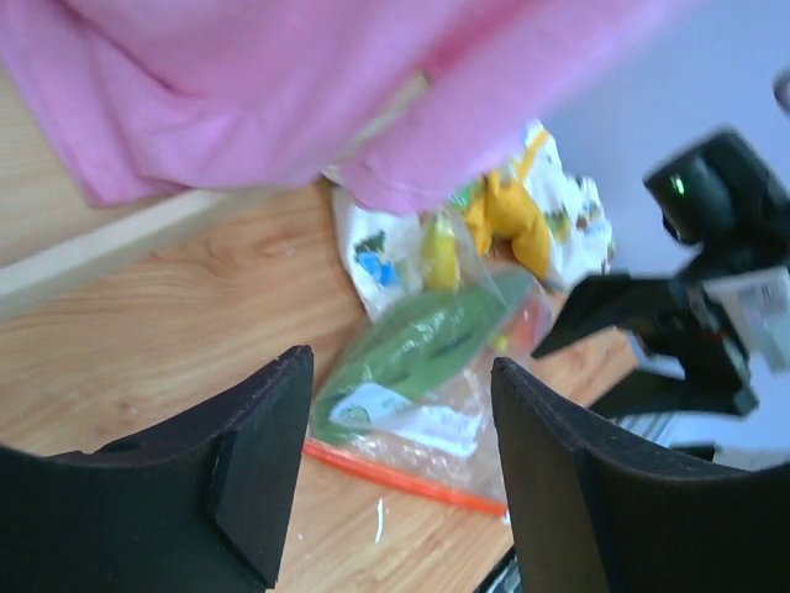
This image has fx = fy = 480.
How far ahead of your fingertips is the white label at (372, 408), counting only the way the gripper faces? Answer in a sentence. In the pointing direction, the distance still to close between the jaws and the white label at (372, 408) is 10.7 cm.
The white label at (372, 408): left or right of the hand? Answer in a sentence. Relative to my fingers, the white label at (372, 408) is on my left.
